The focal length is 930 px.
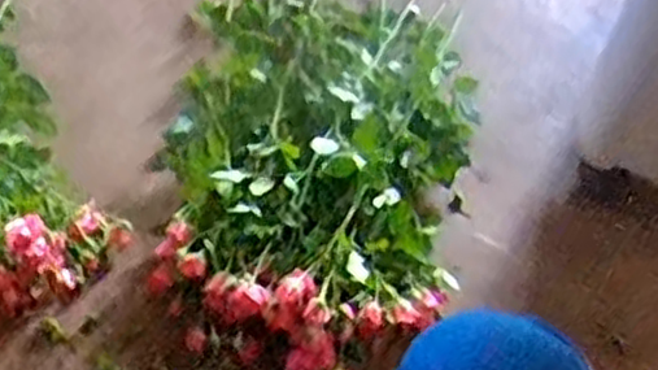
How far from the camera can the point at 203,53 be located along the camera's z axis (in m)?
1.238

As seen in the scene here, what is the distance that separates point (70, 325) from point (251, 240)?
21.3 centimetres

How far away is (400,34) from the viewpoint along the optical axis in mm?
1255

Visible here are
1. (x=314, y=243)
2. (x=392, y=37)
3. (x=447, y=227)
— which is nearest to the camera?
(x=314, y=243)

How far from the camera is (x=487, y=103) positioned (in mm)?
1209

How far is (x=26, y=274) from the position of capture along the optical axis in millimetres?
968

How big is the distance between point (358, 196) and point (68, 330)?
34.5cm

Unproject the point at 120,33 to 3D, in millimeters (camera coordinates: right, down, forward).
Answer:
(-278, -203, 1253)

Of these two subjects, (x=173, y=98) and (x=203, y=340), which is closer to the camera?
(x=203, y=340)

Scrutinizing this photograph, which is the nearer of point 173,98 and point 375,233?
point 375,233

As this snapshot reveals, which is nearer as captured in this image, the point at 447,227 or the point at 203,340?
the point at 203,340

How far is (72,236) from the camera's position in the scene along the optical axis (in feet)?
3.332

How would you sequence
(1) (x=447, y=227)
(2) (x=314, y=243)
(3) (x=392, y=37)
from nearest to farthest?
(2) (x=314, y=243)
(1) (x=447, y=227)
(3) (x=392, y=37)

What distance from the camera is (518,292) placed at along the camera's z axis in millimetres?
1048

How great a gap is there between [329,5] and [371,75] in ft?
0.606

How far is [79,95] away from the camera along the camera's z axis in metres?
1.216

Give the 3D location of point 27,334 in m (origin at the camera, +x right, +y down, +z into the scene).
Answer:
(-0.321, 0.159, 1.000)

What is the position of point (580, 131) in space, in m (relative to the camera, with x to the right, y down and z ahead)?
(0.311, -0.066, 1.131)

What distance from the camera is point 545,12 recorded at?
1339mm

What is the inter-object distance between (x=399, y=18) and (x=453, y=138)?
0.639ft

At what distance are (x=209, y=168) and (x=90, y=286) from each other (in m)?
0.184

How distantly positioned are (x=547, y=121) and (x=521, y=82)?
0.240 ft

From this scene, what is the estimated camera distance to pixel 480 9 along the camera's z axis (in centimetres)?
132.4
